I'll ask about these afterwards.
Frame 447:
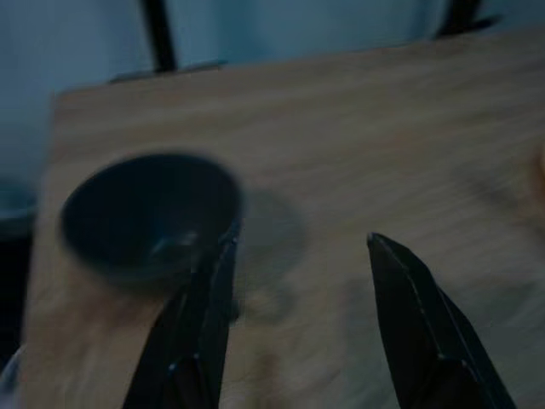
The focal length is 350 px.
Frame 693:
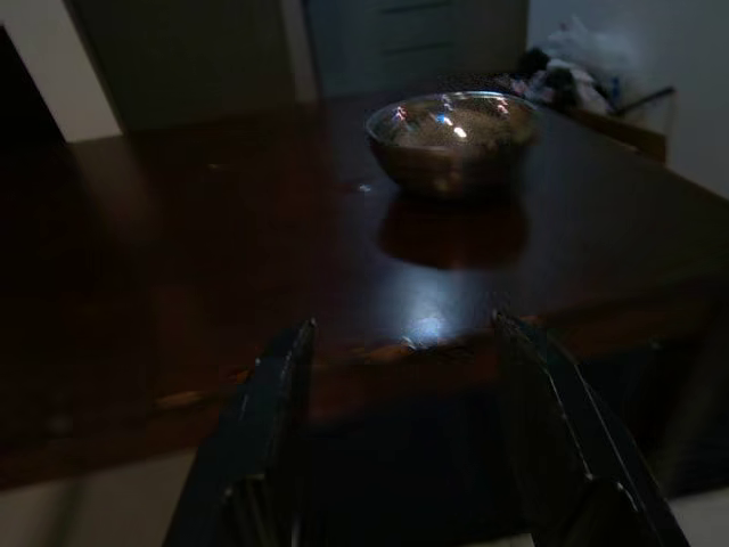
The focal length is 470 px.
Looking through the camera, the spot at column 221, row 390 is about 25.9 cm away.
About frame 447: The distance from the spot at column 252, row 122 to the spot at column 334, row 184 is 12.7 cm.
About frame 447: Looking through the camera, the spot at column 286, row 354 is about 19.3 cm away.
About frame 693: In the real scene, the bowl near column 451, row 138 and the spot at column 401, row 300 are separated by 22.7 cm, point to point.
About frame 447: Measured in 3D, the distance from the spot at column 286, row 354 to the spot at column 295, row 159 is 18.5 cm.
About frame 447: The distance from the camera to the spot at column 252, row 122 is 37.5 cm.
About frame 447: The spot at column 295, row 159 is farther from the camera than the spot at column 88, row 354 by 13.5 cm.
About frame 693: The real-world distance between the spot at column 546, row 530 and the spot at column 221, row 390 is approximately 21.5 cm.
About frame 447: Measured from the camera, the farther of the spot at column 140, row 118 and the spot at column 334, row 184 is the spot at column 140, row 118.
